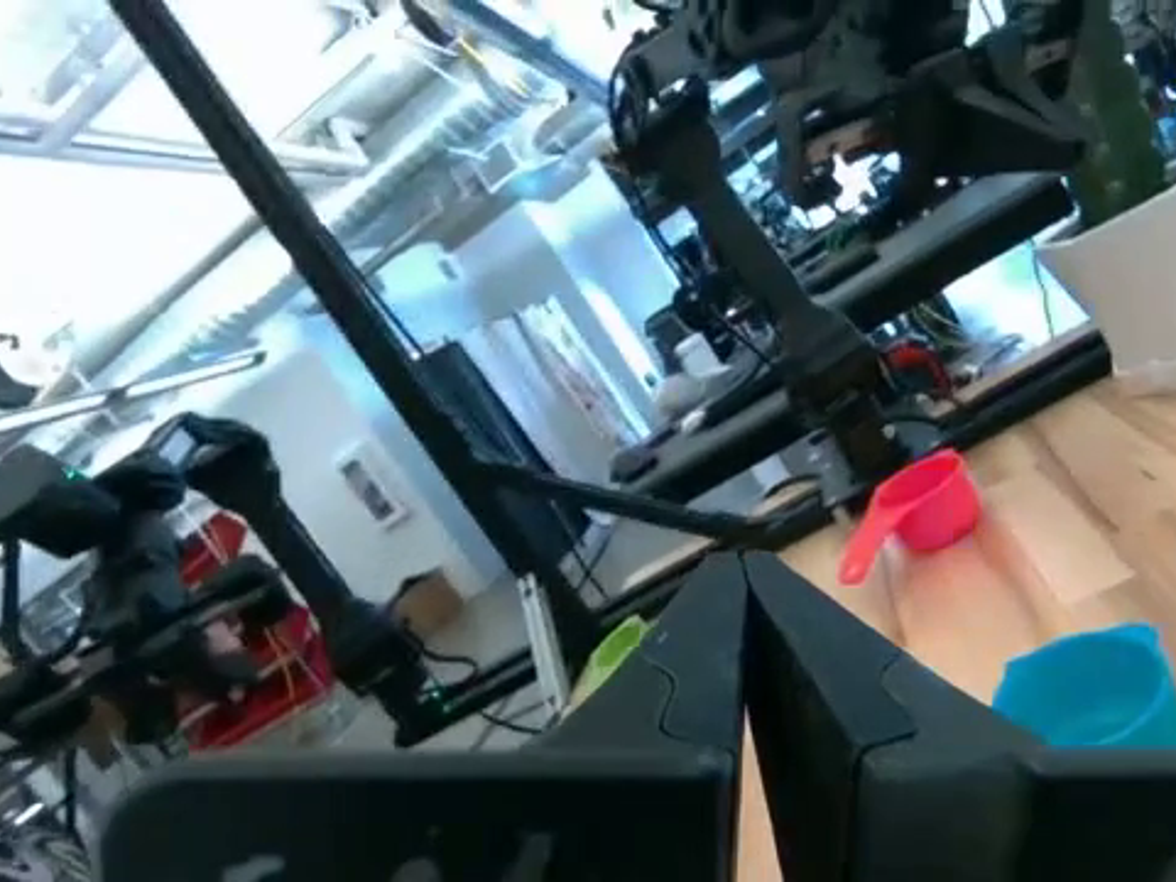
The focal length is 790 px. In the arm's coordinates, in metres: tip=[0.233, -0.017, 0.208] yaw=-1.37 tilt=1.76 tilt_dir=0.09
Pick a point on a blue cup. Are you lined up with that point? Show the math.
Blue cup: pixel (1089, 689)
Where the gripper would land, going straight down: below the picture
Offset right in the picture ~ 0.085 m
Offset up in the picture ~ 0.222 m
Picture right, in the arm's axes = (cos(yaw), sin(yaw)) = (cos(-1.37), sin(-1.37)) = (0.199, -0.980)
Picture up, in the arm's axes = (-sin(yaw), cos(yaw)) = (0.980, 0.199)
Move = offset right * picture right + offset up * picture up = 0.085 * (0.199, -0.980) + 0.222 * (0.980, 0.199) = (0.234, -0.039) m
Goal = tip + move = (0.233, -0.017) + (0.234, -0.039) = (0.467, -0.056) m
Length of the move = sqrt(0.234**2 + (-0.039)**2) = 0.237 m
Lined up (within 0.02 m)? 0.237 >= 0.02, so no
